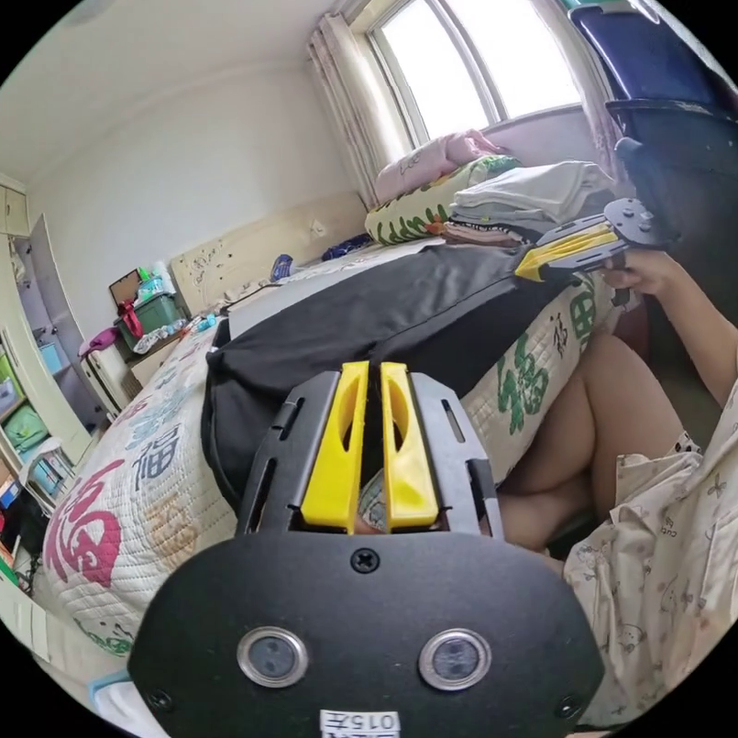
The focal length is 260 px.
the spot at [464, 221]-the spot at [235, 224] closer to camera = spot at [464, 221]
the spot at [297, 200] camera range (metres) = 2.97
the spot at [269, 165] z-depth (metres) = 2.63
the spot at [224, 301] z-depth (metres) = 2.47
